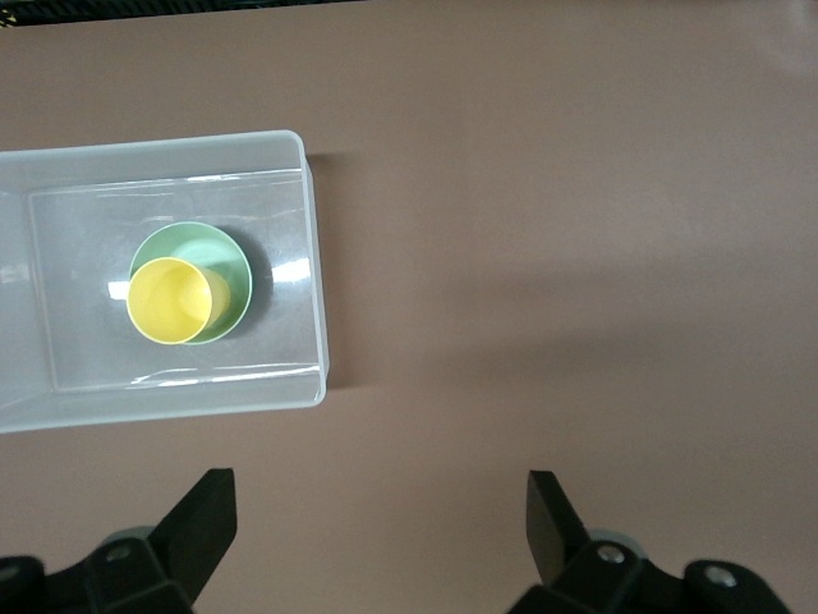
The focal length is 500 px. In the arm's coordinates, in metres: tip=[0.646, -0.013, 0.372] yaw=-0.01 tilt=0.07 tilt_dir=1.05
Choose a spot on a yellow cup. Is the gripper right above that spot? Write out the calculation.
Yellow cup: pixel (177, 297)
Spot straight below the gripper: (393, 359)
Gap right in the picture ≈ -0.216 m
Gap up in the picture ≈ 0.072 m
Picture right, in the arm's axes = (cos(yaw), sin(yaw)) = (cos(-0.01), sin(-0.01)) = (1.000, -0.010)
Picture up, in the arm's axes = (-sin(yaw), cos(yaw)) = (0.010, 1.000)
Move = gap right × picture right + gap up × picture up = -0.216 × (1.000, -0.010) + 0.072 × (0.010, 1.000) = (-0.215, 0.074) m
Goal = tip + move = (0.646, -0.013) + (-0.215, 0.074) = (0.431, 0.061) m
Length of the move = √((-0.215)² + 0.074²) = 0.227 m
Lined up (within 0.02 m)? 0.227 ≥ 0.02, so no
